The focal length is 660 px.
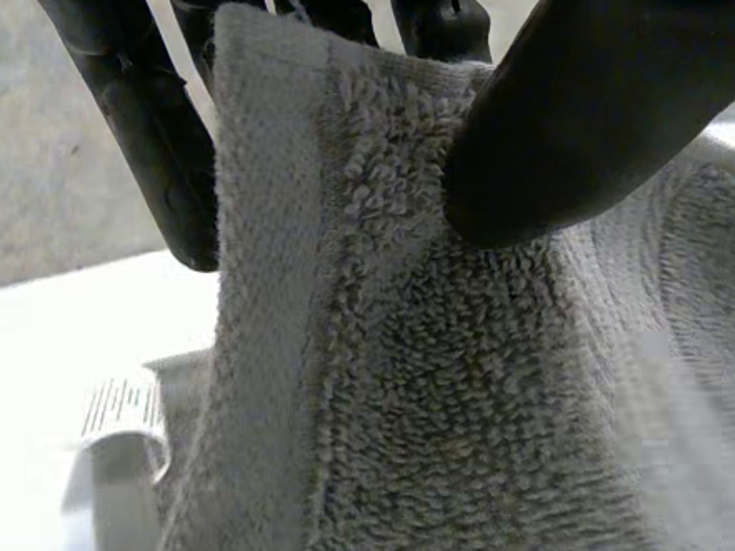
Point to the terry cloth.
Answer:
(450, 451)

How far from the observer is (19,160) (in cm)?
53.7

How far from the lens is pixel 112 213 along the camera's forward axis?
579mm

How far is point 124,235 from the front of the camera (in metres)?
0.59

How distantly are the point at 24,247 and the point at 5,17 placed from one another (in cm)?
18.1

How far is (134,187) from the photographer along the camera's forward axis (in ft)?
1.91

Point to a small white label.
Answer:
(122,408)

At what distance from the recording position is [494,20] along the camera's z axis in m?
0.73

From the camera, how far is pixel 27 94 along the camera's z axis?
1.737ft

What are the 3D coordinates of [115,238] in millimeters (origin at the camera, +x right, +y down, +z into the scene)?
(-220, -33, 585)

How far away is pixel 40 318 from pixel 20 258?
115 millimetres

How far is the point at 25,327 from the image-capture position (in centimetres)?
45.3

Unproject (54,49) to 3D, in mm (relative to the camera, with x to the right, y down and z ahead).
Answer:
(-251, -182, 531)

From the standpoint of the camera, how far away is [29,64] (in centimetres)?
52.6
